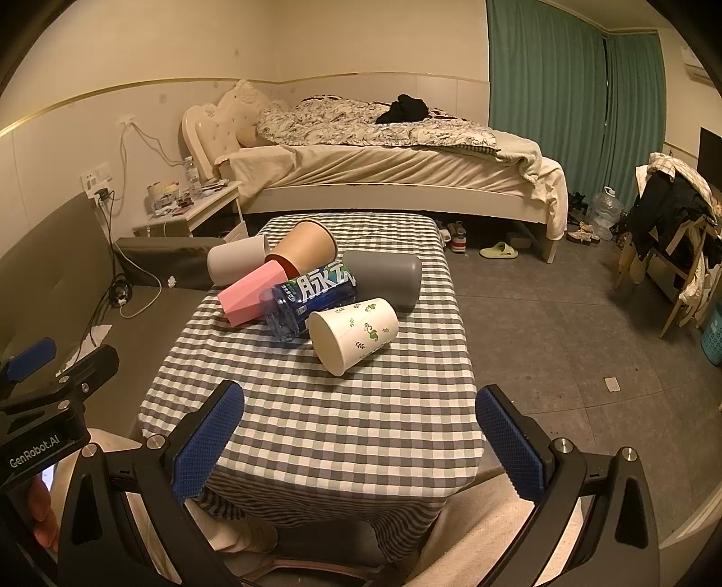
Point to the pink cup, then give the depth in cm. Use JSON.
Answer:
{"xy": [250, 294], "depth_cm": 34.2}

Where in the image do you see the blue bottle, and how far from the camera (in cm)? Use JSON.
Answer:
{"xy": [311, 296], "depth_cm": 31.6}

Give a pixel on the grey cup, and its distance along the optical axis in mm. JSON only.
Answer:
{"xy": [383, 278], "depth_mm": 346}

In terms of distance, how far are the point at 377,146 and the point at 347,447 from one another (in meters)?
1.348

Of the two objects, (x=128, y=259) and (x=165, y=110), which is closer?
(x=128, y=259)

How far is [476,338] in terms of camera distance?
997 millimetres

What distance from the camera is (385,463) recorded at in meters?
0.219

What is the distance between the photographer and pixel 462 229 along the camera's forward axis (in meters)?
1.457

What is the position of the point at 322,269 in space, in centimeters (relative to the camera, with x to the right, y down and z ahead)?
(-4.7, -4.2, 34.0)

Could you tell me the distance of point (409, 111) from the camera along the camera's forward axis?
1.586 meters

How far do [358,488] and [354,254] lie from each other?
27.3 cm

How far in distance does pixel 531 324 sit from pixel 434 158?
0.888m

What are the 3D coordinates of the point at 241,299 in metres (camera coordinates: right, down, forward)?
(-0.155, -0.006, 0.337)

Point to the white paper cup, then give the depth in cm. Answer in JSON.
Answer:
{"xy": [354, 334], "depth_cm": 27.2}

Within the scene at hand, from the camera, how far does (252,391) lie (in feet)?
0.923

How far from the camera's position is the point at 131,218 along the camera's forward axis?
0.927 meters

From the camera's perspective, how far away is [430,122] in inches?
60.63

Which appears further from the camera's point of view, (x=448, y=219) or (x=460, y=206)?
(x=448, y=219)

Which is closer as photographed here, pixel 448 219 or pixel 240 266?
pixel 240 266

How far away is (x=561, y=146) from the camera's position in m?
2.099

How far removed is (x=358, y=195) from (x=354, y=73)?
71.99 inches
